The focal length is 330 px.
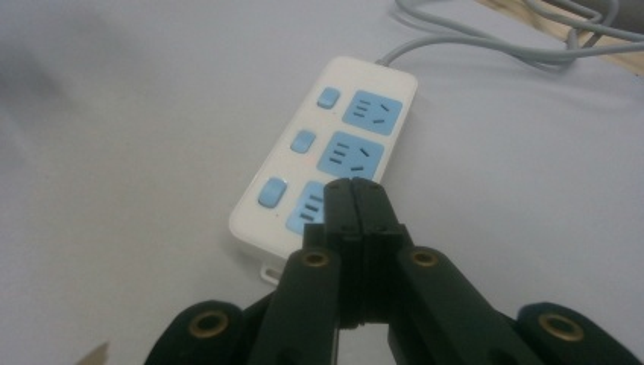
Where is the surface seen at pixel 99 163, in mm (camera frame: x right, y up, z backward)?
(-162, 14, -239)

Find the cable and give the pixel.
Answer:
(517,50)

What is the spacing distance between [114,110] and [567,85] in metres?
0.385

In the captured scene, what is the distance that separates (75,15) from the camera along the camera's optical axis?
33.2cm

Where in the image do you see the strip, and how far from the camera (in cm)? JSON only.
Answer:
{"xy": [327, 160], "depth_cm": 20.5}

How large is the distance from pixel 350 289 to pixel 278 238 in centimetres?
10.2

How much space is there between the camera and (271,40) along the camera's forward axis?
0.316 meters

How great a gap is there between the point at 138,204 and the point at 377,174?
0.524 ft

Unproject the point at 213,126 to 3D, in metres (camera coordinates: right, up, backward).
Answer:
(-0.085, 0.043, -0.258)

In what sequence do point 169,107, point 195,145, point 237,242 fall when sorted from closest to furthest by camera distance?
point 237,242, point 195,145, point 169,107

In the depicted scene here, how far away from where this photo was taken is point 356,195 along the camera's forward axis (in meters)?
0.111

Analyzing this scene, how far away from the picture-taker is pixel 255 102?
0.893ft

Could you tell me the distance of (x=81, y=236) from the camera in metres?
0.210

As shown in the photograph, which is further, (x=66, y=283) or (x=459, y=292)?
(x=66, y=283)

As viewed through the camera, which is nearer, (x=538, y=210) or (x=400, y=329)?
(x=400, y=329)

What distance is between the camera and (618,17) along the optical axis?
35.5cm

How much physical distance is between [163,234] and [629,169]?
334mm

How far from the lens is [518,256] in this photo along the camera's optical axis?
0.677 ft

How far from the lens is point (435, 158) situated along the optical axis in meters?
0.245
